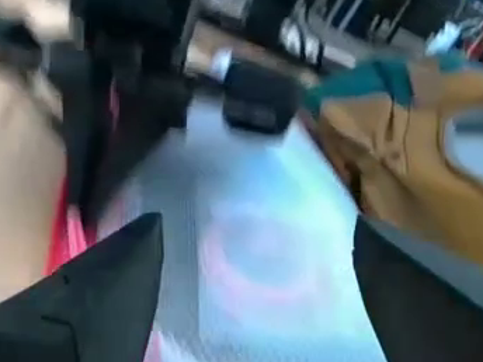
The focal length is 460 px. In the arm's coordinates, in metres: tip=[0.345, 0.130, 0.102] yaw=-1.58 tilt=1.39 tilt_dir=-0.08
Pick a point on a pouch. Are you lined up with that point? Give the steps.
Pouch: pixel (249, 257)
Where the gripper would land if lowered straight down: below the image
Error right in the image ≈ 0.051 m
Error up in the image ≈ 0.110 m
Image right, in the arm's axes = (cos(yaw), sin(yaw)) = (cos(-1.58), sin(-1.58)) = (-0.009, -1.000)
Image up, in the arm's axes = (-sin(yaw), cos(yaw)) = (1.000, -0.009)
Move = error right × image right + error up × image up = 0.051 × (-0.009, -1.000) + 0.110 × (1.000, -0.009) = (0.110, -0.052) m
New position = tip + move = (0.345, 0.130) + (0.110, -0.052) = (0.455, 0.078) m
Length of the move = √(0.110² + (-0.052)²) = 0.122 m
Lined up (within 0.02 m)? 0.122 ≥ 0.02, so no
